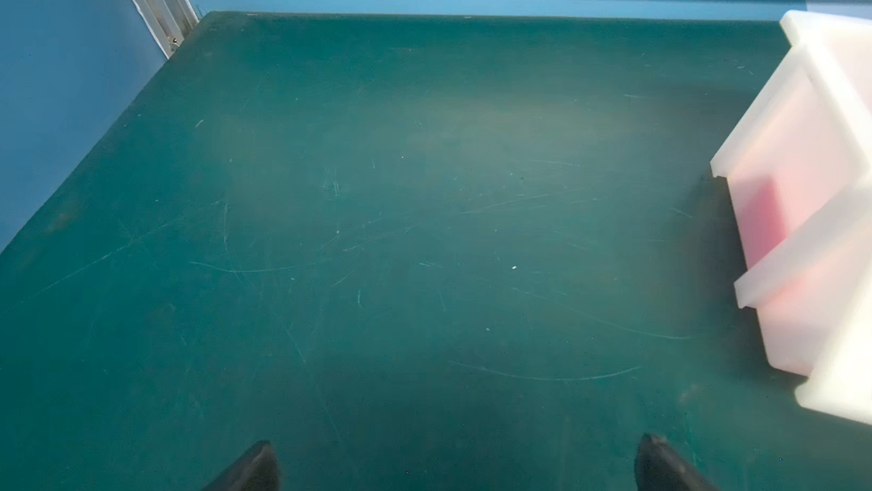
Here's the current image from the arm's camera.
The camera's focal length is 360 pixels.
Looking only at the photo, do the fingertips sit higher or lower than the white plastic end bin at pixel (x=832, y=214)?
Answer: lower
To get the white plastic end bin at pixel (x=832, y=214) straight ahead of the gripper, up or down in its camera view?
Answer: up
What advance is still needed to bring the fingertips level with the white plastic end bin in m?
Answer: 0.057 meters
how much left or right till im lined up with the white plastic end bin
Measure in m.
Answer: 0.139 meters to the right
